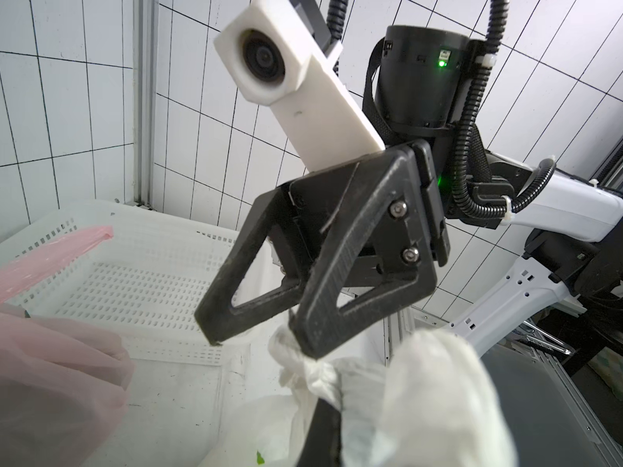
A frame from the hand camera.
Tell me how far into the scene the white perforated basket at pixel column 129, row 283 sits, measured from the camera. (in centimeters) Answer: Roughly 51.3 cm from the viewpoint.
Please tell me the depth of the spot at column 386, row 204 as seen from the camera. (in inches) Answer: Close to 4.1 in.
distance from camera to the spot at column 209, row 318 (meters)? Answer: The depth is 0.108 m.
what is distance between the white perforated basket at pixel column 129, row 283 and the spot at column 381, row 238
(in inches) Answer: Estimated: 21.4 in.
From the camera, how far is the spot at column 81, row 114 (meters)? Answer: Roughly 0.537 m.
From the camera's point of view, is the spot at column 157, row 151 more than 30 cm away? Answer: Yep
